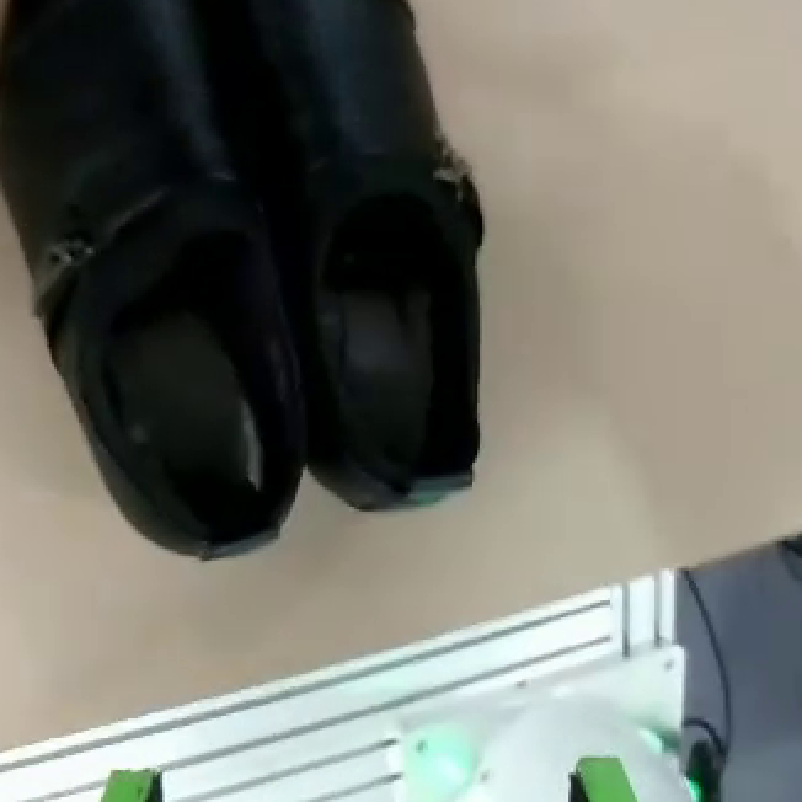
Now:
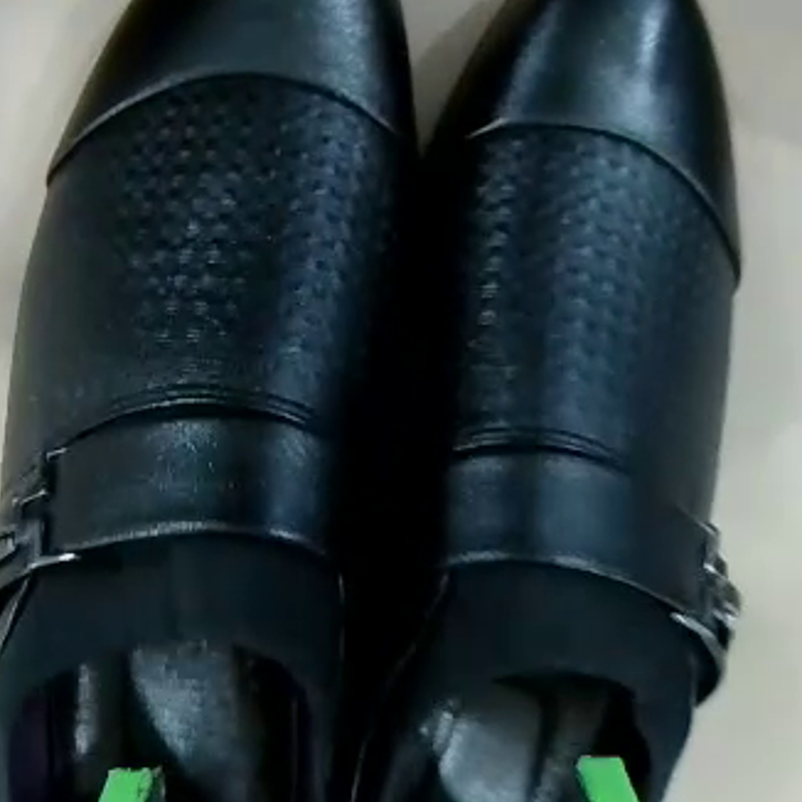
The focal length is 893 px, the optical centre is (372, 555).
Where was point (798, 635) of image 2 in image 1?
[548, 231]
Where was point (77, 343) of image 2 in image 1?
[59, 150]
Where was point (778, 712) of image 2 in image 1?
[557, 287]
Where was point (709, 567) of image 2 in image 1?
[445, 152]
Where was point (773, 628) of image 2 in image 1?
[528, 231]
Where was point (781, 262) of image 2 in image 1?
[444, 6]
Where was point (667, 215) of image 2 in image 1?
out of view
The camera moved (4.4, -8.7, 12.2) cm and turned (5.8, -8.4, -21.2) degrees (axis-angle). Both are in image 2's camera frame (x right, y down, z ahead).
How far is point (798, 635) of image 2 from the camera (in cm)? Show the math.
Same point in image 1: (548, 231)
Lens distortion: too large to triangulate
Estimated depth ≈ 26.1 cm
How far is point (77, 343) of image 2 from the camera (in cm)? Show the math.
Same point in image 1: (59, 150)
Lens distortion: too large to triangulate
Estimated depth ≈ 16.5 cm
